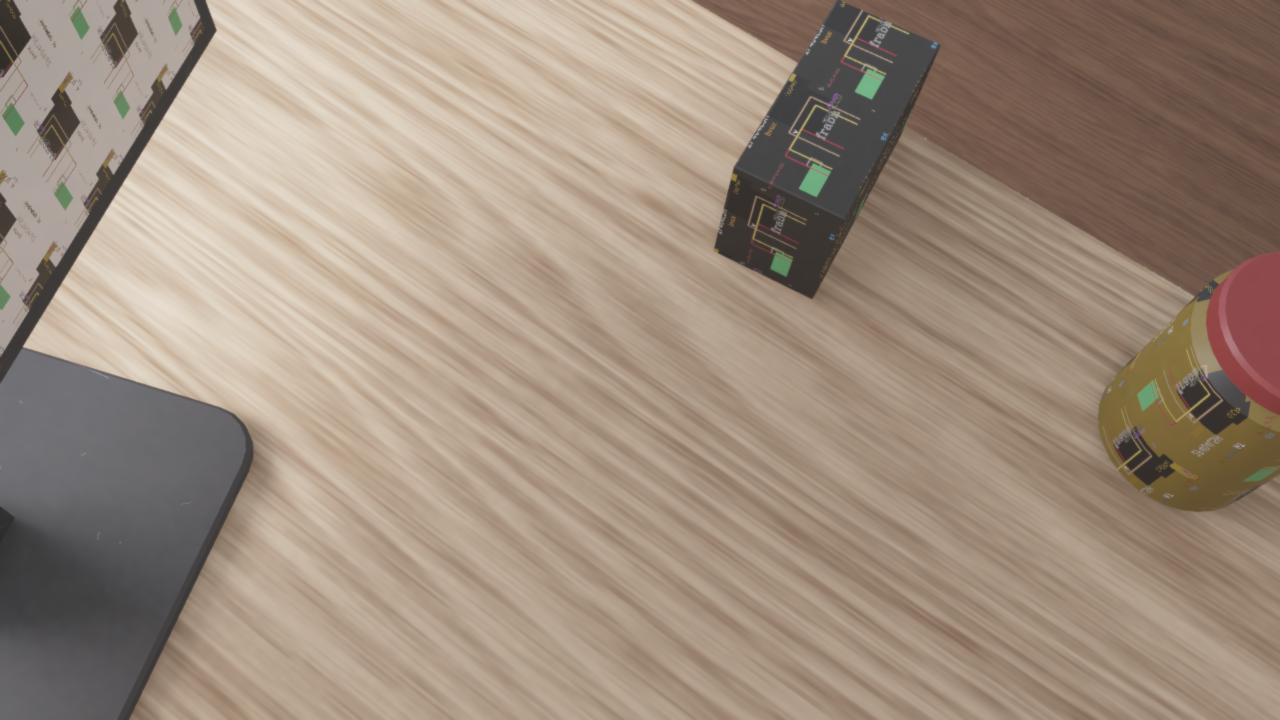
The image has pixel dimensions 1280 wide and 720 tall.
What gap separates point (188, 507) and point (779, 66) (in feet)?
1.401

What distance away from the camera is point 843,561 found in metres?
0.577

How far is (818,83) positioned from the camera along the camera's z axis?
1.992ft

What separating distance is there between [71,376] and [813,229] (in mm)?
382

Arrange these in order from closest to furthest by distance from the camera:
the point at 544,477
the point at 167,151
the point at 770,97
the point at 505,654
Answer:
1. the point at 505,654
2. the point at 544,477
3. the point at 167,151
4. the point at 770,97

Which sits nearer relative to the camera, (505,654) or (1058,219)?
(505,654)

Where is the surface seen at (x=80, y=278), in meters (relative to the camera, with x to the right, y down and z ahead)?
(-0.299, -0.044, 0.617)

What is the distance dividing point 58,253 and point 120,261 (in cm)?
12.4

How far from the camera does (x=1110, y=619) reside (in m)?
0.573

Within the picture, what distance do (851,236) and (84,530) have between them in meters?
0.430

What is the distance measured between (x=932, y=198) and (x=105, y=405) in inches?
18.35

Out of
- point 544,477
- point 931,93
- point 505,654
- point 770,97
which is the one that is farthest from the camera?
point 931,93

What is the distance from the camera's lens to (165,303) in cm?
61.4

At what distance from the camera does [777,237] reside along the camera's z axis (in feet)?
2.004

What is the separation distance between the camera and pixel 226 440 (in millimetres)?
572

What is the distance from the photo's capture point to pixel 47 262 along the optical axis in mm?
497

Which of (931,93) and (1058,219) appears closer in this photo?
(1058,219)

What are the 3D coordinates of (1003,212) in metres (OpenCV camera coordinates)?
(0.214, -0.087, 0.679)

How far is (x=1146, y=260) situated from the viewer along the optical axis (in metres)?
1.534

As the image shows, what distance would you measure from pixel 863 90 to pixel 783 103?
45 mm

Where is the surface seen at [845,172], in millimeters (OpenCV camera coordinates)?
(104, -95, 583)

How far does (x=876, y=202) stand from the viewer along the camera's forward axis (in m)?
0.676

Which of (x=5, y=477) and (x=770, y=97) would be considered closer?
(x=5, y=477)
